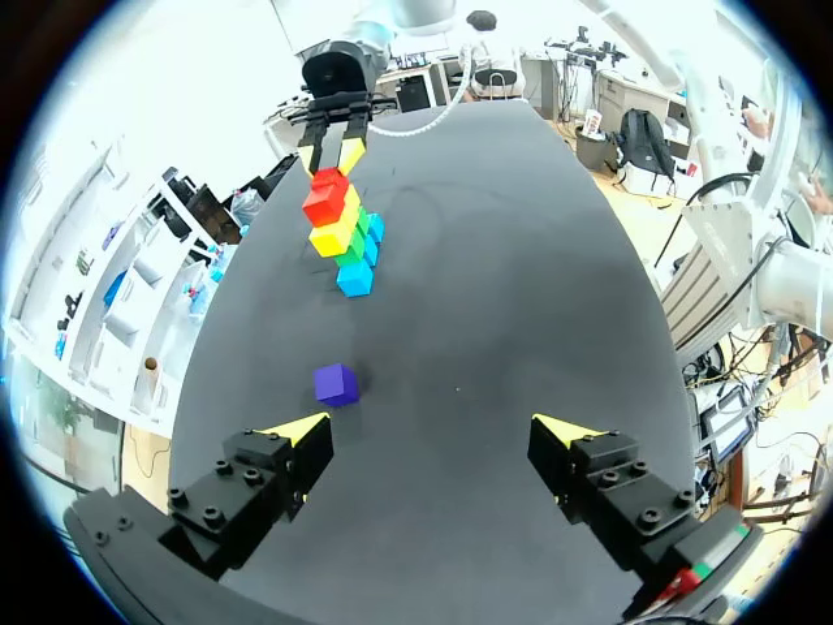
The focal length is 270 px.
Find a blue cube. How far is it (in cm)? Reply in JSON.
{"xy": [354, 280], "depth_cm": 29.4}
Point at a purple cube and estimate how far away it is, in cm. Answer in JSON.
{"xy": [336, 387], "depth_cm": 22.8}
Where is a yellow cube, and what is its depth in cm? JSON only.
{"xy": [331, 240], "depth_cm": 25.2}
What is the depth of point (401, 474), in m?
0.206
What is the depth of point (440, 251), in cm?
32.3
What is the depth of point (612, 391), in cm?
20.0
